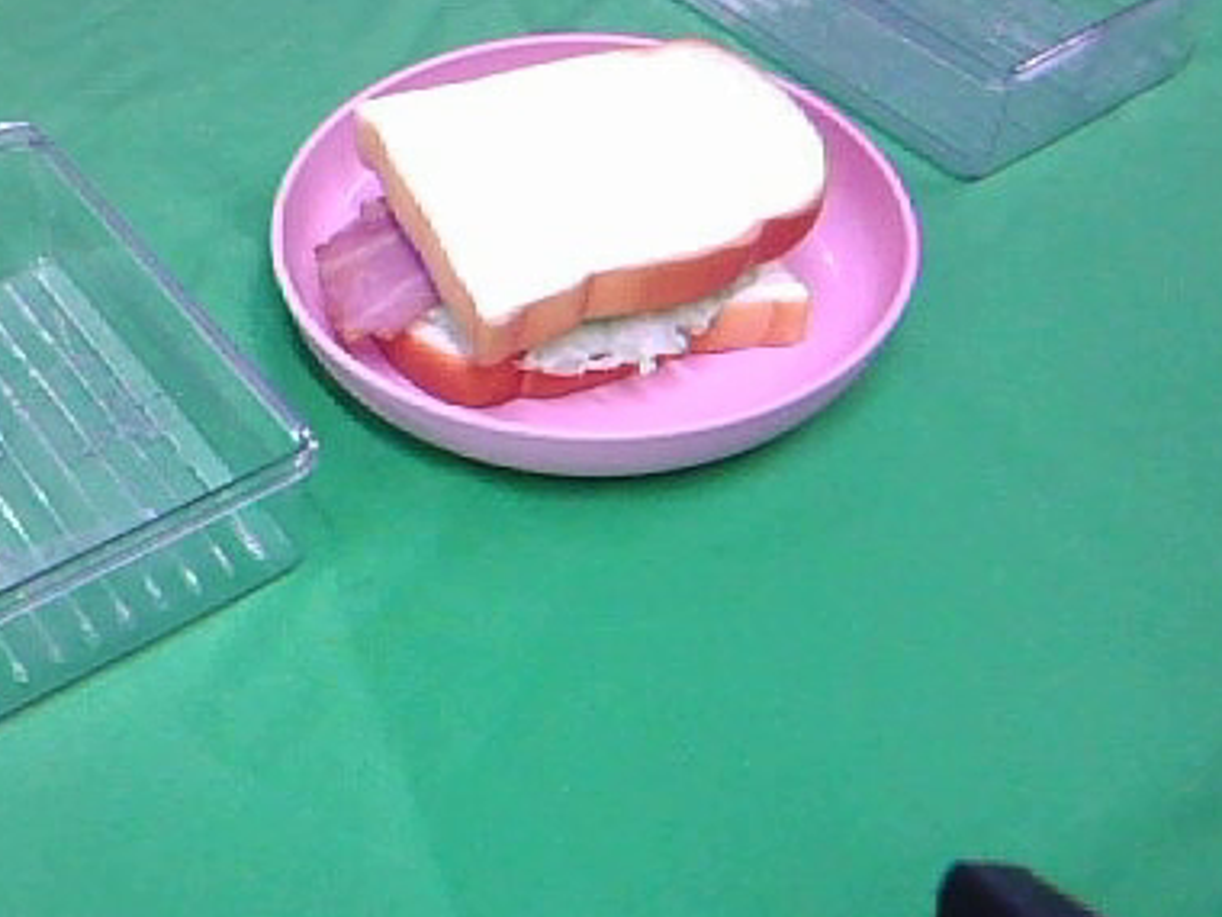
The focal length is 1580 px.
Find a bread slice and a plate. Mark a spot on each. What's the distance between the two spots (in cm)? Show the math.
Bread slice: pixel (602, 185), depth ~ 50.0 cm
Plate: pixel (702, 410), depth ~ 49.9 cm
Gap across the image ~ 7.7 cm
Depth gap = 50.0 - 49.9 = 0.1 cm
Distance = sqrt(gap across the image**2 + depth gap**2) = sqrt(7.7**2 + 0.1**2) = 7.7 cm
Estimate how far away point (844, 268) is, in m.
0.533
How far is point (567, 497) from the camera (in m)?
0.484
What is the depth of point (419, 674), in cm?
44.1
